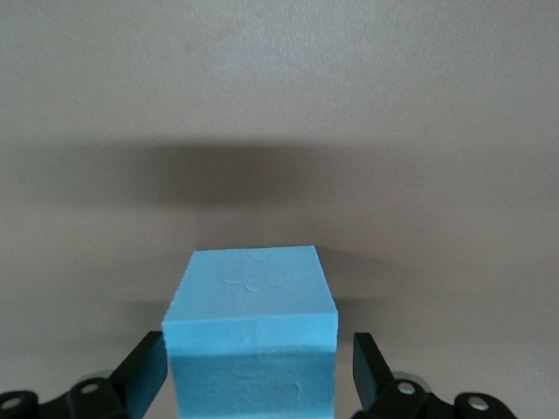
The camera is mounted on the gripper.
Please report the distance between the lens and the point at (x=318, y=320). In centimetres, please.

12 cm, roughly.

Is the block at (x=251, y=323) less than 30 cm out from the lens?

yep

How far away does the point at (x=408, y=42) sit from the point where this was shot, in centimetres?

About 14 cm.

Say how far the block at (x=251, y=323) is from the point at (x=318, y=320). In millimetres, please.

Close to 23 mm.

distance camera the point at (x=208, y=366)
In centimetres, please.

It's about 12 cm away.

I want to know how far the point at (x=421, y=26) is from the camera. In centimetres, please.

Estimated at 14 cm.

